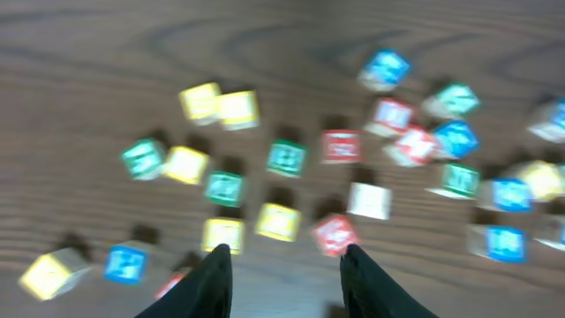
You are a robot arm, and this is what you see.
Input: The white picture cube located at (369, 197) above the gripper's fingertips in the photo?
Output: yep
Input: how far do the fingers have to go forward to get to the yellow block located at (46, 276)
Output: 113 millimetres
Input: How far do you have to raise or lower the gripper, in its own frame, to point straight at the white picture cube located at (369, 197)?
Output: down: 83 millimetres
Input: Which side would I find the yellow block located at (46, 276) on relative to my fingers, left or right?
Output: left
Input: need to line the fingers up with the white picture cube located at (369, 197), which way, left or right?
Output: right
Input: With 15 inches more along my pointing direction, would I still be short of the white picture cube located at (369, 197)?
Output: nope
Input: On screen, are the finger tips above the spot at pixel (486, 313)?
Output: yep
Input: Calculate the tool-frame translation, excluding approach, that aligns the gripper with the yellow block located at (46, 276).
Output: left: 215 millimetres and down: 137 millimetres
